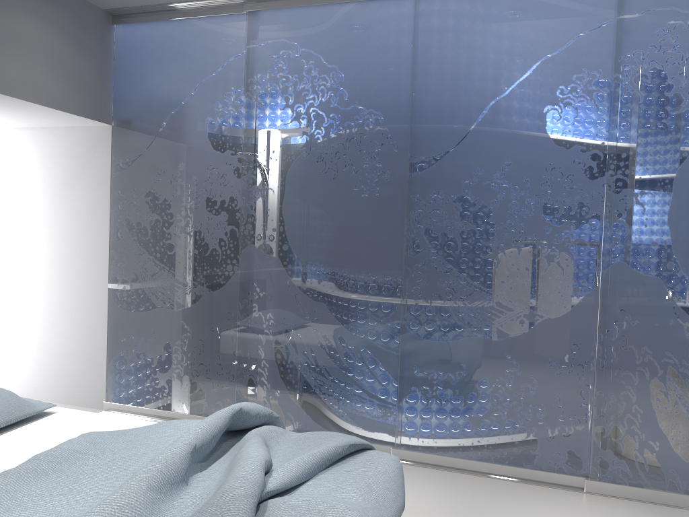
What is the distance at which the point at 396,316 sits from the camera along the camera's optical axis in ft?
11.4

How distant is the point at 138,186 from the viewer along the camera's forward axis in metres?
4.05

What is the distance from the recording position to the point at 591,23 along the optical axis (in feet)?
10.1

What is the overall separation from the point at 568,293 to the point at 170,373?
2572 millimetres

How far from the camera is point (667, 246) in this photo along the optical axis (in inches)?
117

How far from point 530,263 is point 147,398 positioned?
2670 mm

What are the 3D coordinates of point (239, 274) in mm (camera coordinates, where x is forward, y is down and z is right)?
(3799, 105, -670)

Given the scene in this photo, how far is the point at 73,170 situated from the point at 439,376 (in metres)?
2.91

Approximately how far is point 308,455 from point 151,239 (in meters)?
2.41

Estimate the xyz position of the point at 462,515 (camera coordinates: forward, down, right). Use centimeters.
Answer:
(282, 122, 56)

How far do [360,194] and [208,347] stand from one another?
143 cm

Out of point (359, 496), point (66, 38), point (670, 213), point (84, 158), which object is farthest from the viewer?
point (84, 158)

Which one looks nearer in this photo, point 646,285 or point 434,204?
point 646,285

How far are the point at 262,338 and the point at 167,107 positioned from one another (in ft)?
5.44

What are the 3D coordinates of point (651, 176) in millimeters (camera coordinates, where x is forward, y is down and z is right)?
(2996, -411, 1542)

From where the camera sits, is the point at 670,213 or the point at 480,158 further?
the point at 480,158

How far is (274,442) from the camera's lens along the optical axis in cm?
237

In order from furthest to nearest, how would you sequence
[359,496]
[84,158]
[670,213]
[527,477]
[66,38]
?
[84,158], [66,38], [527,477], [670,213], [359,496]

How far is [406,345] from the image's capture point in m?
3.44

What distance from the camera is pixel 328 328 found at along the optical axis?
362 cm

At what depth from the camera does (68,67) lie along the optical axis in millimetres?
3722

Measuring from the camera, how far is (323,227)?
3608 mm

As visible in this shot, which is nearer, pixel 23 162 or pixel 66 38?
pixel 66 38
